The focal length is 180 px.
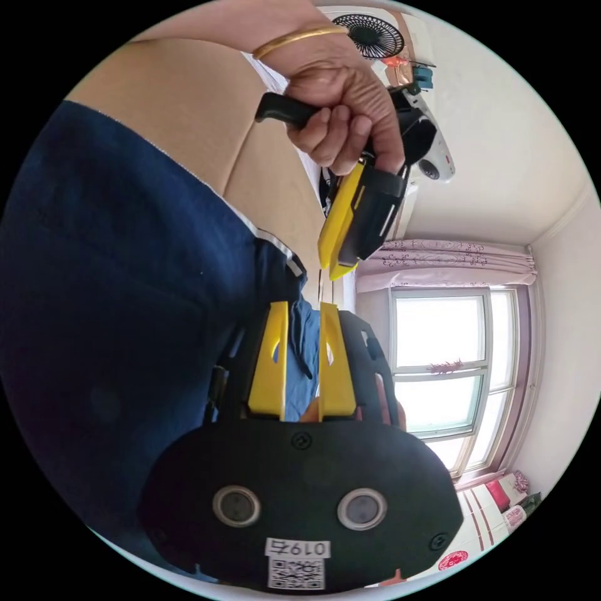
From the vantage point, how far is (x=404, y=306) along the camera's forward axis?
145.09 inches

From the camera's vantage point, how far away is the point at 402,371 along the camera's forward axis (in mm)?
3552

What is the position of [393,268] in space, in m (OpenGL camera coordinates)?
(1.886, 0.790, -3.345)

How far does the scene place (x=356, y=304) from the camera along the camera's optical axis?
3682mm

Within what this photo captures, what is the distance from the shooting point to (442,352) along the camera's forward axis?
3288 mm

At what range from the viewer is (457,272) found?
271.1 cm

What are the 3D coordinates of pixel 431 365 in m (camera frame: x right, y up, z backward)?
(2.979, -1.370, -3.333)

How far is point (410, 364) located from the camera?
3523 mm

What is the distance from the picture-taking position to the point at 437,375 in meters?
3.27

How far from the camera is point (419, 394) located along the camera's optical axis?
3378mm

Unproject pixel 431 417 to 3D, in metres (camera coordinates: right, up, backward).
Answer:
(3.239, -2.772, -3.207)

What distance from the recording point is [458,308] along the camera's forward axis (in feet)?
10.54
